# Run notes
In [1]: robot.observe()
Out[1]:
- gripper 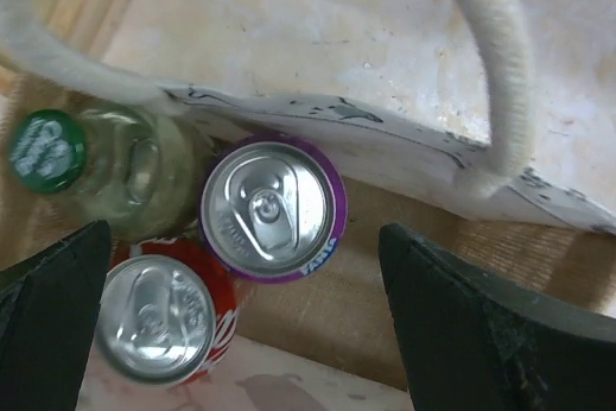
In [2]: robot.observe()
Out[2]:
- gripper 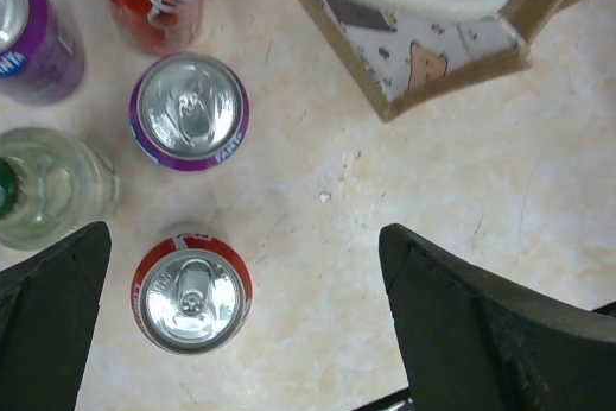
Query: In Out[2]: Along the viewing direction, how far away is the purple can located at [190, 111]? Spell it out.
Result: Twenty-four centimetres
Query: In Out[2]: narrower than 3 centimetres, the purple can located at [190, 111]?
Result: No
